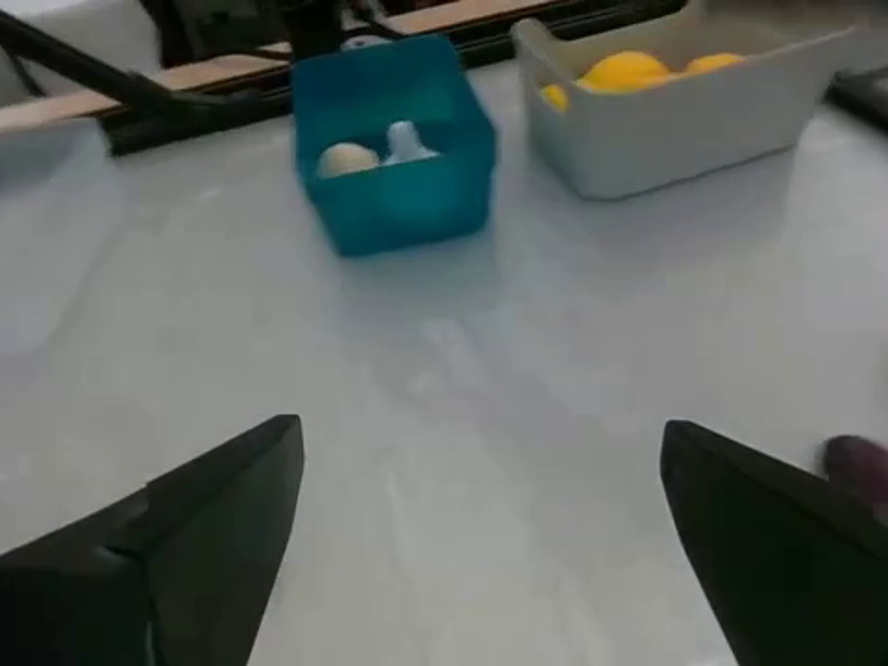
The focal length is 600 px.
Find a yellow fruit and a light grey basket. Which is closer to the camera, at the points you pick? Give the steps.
Yellow fruit: pixel (628, 65), depth ≈ 44.4 cm
Light grey basket: pixel (628, 141), depth ≈ 37.5 cm
Depths: 37.5 < 44.4
Closer to the camera: light grey basket
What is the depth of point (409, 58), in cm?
48.0
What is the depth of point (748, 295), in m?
0.339
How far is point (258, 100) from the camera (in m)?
0.549
